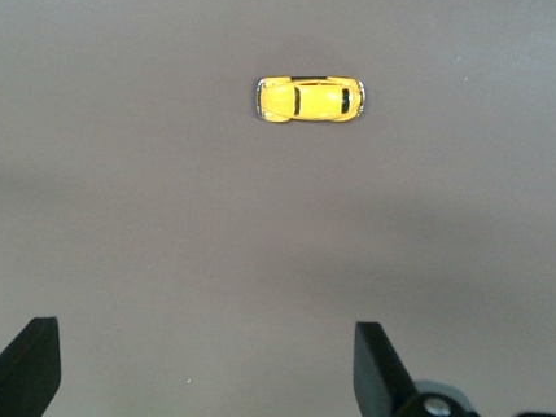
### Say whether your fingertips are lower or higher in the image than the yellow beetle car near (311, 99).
The fingertips are lower in the image.

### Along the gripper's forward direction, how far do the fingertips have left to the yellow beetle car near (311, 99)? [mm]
359 millimetres ahead.

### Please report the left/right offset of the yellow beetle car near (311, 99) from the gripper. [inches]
It comes to 3.3 inches right.

